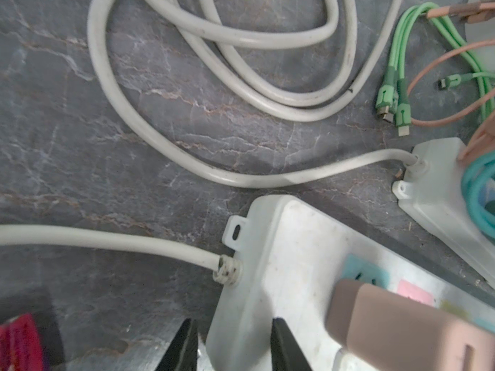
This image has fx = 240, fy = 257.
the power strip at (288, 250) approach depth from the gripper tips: 2 cm
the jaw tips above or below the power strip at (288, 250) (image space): below
